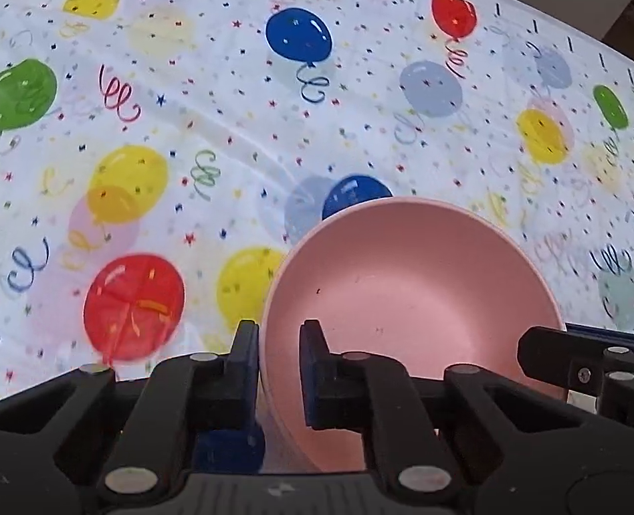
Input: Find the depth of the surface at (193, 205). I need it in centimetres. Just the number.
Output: 24
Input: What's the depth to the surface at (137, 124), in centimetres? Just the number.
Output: 25
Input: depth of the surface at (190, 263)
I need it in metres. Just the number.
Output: 0.22
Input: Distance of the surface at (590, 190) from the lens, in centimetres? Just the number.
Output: 30
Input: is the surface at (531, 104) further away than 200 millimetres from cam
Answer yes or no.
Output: yes
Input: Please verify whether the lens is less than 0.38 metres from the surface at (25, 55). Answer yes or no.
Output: yes
